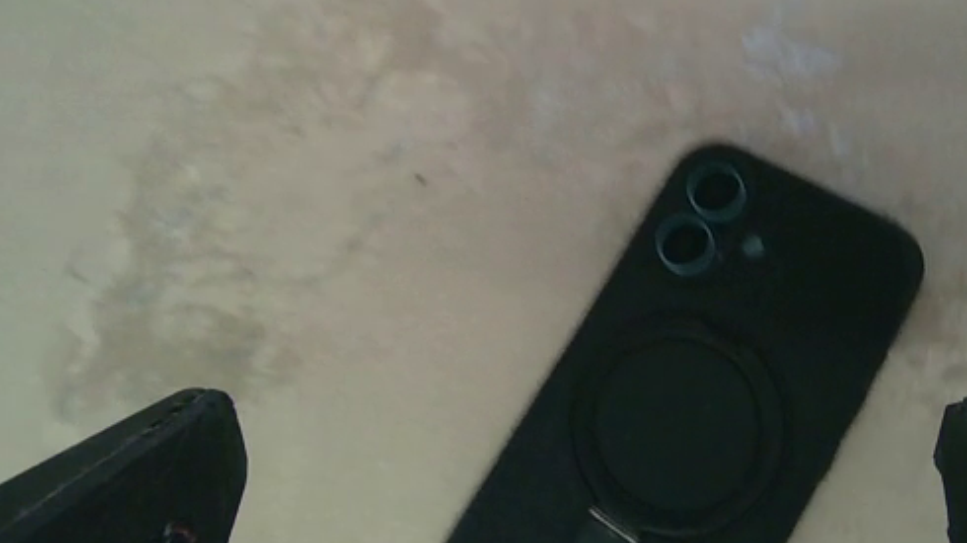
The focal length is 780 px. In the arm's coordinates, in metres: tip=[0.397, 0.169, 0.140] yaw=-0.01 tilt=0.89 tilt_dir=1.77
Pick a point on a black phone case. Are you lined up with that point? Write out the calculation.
Black phone case: at (630, 520)
Spot straight below the gripper: (701, 473)
Offset right in the picture ≈ -0.018 m
Offset up in the picture ≈ -0.011 m
Picture right, in the arm's axes = (cos(yaw), sin(yaw)) = (cos(-0.01), sin(-0.01)) = (1.000, -0.010)
Picture up, in the arm's axes = (-sin(yaw), cos(yaw)) = (0.010, 1.000)
Move = offset right × picture right + offset up × picture up = -0.018 × (1.000, -0.010) + (-0.011) × (0.010, 1.000) = (-0.018, -0.011) m
New position = tip + move = (0.397, 0.169) + (-0.018, -0.011) = (0.379, 0.158) m
Length of the move = √((-0.018)² + (-0.011)²) = 0.021 m
Lined up (within 0.02 m)? 0.021 ≥ 0.02, so no
